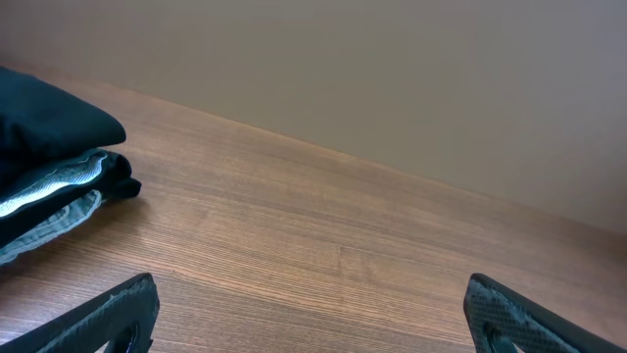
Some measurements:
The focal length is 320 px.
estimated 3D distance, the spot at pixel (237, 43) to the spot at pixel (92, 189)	355mm
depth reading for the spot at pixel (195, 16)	511mm
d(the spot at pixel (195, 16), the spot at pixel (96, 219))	364mm
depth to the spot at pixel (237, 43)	530mm
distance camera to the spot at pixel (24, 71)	529mm
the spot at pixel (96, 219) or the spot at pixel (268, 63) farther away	the spot at pixel (268, 63)
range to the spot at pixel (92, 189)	270mm
